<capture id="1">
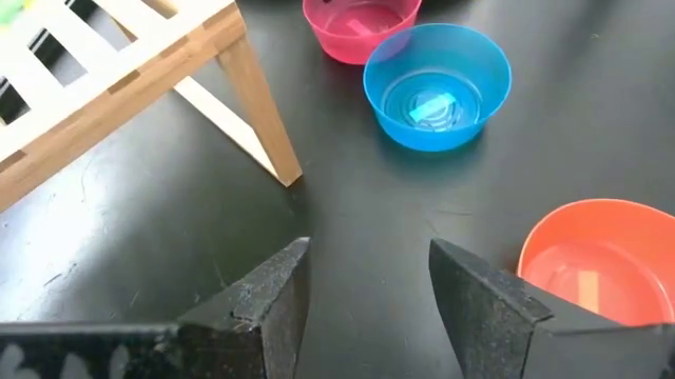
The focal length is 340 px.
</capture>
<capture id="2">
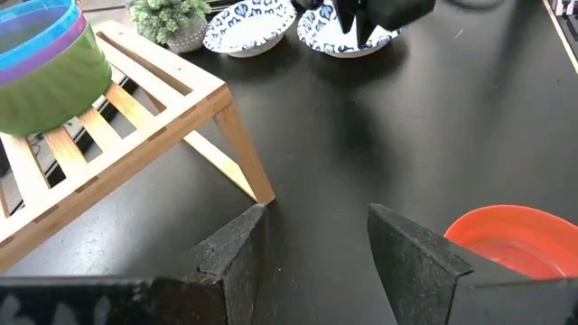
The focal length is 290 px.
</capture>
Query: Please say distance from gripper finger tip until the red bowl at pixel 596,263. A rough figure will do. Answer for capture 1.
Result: 0.21 m.
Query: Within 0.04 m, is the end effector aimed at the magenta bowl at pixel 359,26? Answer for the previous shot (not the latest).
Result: Nope.
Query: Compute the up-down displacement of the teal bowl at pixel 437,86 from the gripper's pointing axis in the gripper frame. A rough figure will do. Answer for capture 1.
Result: Up: 0.04 m.
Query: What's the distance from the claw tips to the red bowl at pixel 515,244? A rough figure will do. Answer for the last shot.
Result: 0.23 m.
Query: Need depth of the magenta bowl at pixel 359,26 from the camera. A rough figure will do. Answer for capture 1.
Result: 0.38 m.
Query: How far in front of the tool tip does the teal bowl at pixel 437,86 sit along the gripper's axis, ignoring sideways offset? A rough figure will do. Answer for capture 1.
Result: 0.24 m.
